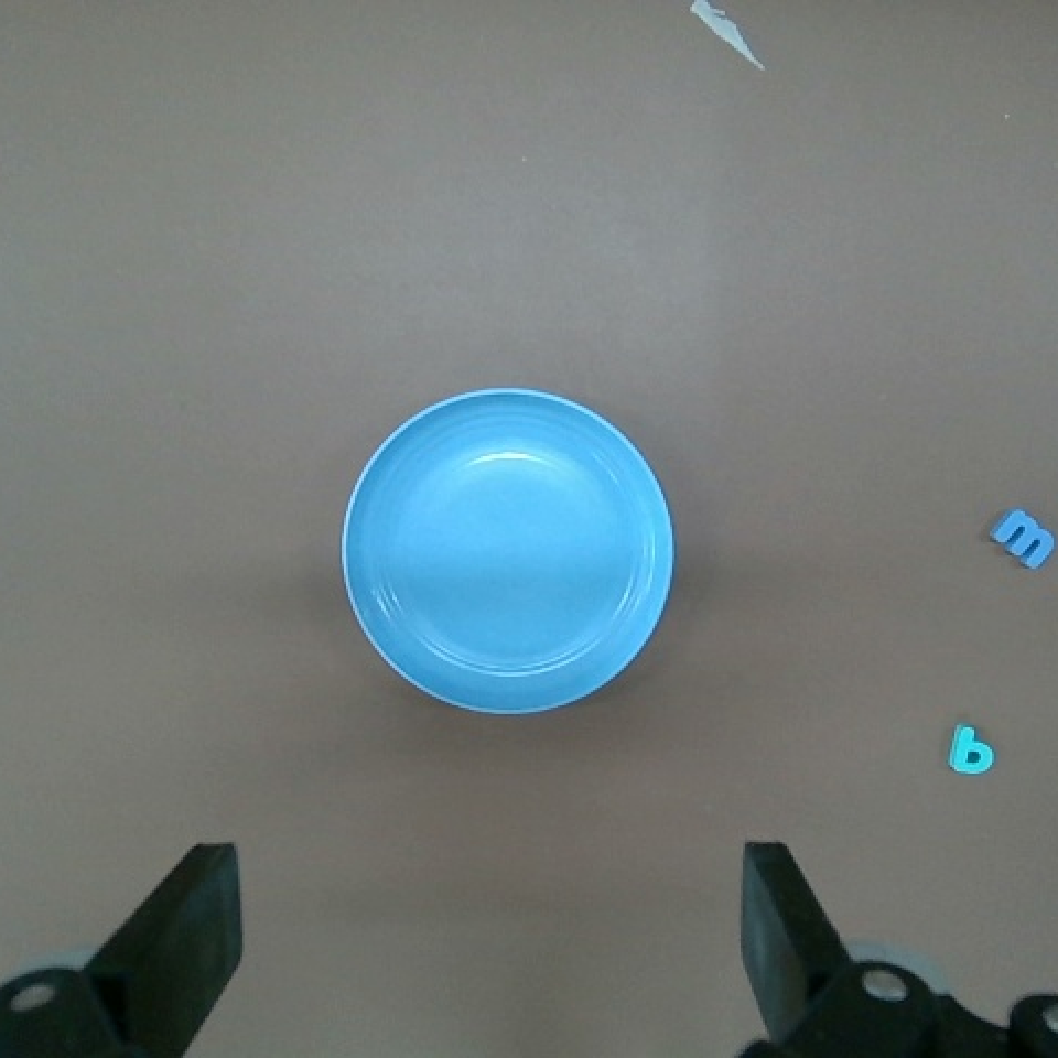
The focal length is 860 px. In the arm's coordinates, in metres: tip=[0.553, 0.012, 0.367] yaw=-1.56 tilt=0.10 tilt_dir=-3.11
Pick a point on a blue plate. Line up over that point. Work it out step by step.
Blue plate: pixel (508, 527)
Going straight down, the gripper lands at: (529, 526)
Offset right in the image ≈ -0.013 m
Offset up in the image ≈ -0.001 m
Image right, in the arm's axes = (cos(yaw), sin(yaw)) = (cos(-1.56), sin(-1.56)) = (0.011, -1.000)
Image up, in the arm's axes = (-sin(yaw), cos(yaw)) = (1.000, 0.011)
Move = offset right × image right + offset up × image up = -0.013 × (0.011, -1.000) + (-0.001) × (1.000, 0.011) = (-0.001, 0.013) m
Goal = tip + move = (0.553, 0.012) + (-0.001, 0.013) = (0.552, 0.025) m
Distance to move = √((-0.001)² + 0.013²) = 0.013 m
Already lined up (within 0.02 m)? 0.013 < 0.02, so yes
